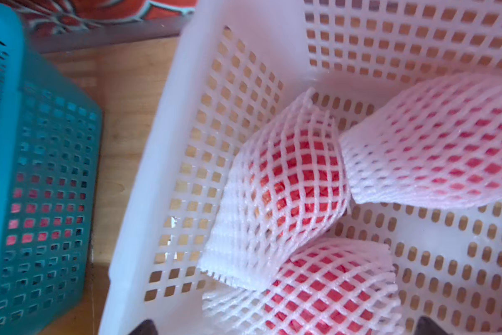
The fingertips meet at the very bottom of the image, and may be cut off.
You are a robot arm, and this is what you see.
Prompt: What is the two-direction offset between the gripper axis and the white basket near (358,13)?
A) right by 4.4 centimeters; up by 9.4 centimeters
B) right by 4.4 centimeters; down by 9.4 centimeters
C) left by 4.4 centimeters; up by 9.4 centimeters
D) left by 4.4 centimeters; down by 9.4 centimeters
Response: A) right by 4.4 centimeters; up by 9.4 centimeters

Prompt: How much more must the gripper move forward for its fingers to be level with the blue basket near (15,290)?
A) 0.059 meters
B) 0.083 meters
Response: B) 0.083 meters

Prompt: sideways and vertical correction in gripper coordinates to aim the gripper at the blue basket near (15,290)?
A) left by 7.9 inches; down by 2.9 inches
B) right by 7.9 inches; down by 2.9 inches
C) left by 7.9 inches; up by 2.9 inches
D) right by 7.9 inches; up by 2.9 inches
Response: A) left by 7.9 inches; down by 2.9 inches

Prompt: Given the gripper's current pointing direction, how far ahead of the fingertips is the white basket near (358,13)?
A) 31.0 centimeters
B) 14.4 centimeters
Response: B) 14.4 centimeters

